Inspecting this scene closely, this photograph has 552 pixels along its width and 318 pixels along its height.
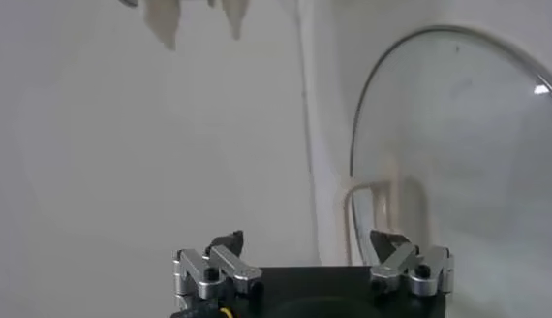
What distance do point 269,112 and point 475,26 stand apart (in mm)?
440

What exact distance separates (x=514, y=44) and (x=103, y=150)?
1.900 ft

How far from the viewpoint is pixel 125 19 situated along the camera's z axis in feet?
1.786

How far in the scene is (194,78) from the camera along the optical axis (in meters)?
0.572

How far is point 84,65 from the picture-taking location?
0.540m

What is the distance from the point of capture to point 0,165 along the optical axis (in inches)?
20.83

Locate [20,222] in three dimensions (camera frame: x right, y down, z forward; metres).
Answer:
(-0.422, 0.105, 0.540)

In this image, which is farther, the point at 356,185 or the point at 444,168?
the point at 356,185

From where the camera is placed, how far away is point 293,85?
60.3cm

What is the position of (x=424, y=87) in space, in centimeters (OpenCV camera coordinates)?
(11.0, -5.3, 23.1)

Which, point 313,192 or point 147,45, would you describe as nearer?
point 147,45

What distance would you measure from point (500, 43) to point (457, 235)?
12.5cm

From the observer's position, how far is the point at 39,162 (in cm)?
53.9

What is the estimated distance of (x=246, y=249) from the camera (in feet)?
2.014

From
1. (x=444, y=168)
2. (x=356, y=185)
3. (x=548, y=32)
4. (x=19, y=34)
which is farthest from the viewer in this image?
(x=19, y=34)

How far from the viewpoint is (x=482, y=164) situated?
185 millimetres

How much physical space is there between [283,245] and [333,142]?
0.865 feet

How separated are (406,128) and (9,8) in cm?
61.9

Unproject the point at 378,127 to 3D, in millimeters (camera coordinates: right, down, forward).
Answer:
(103, -31, 314)

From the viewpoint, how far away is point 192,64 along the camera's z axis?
56.9cm

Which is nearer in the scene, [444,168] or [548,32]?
[548,32]

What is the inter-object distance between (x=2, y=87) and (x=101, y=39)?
168 mm

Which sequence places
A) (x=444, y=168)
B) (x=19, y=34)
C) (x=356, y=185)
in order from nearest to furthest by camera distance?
(x=444, y=168)
(x=356, y=185)
(x=19, y=34)
